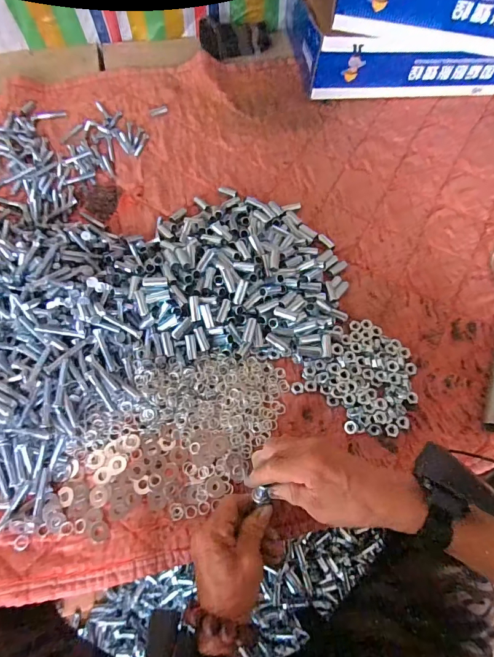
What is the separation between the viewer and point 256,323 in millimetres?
521

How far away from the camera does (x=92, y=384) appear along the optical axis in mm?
479

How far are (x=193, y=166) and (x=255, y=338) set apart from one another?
0.344m

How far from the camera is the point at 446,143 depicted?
0.701 meters

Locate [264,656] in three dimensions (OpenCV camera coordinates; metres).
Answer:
(0.031, 0.575, 0.672)

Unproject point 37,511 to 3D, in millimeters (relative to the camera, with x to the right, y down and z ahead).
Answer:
(-234, 205, 429)

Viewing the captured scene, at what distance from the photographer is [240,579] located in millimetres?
369

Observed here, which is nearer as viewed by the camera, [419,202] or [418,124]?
[419,202]

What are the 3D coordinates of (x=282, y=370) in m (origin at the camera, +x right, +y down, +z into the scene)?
(0.049, 0.057, 0.527)

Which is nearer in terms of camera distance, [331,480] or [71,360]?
[331,480]

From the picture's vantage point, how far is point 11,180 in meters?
0.627

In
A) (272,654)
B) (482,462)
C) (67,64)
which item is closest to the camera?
(482,462)

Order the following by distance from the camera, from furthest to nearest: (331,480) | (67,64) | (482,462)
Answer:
(67,64)
(482,462)
(331,480)

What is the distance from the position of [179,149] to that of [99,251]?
0.833 feet

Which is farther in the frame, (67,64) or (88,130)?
(67,64)

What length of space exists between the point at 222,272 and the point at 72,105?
47.8cm

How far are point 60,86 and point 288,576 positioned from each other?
1021 millimetres

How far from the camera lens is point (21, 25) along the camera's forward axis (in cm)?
74.0

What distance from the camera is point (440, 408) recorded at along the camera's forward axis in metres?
0.512

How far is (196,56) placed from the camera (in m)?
0.759

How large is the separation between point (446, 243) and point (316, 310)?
266 mm

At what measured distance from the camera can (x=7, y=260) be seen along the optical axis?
50.9 cm

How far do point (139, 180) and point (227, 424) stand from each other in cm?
43.3
